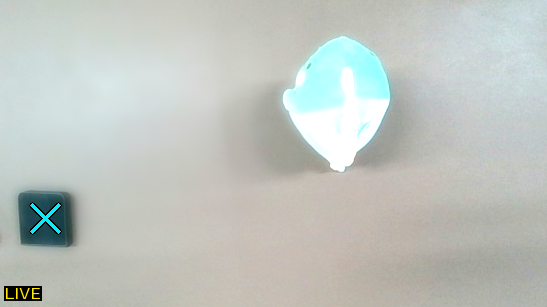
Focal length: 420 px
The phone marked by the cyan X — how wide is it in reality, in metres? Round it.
About 0.08 metres
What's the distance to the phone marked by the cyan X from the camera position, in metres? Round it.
About 0.62 metres
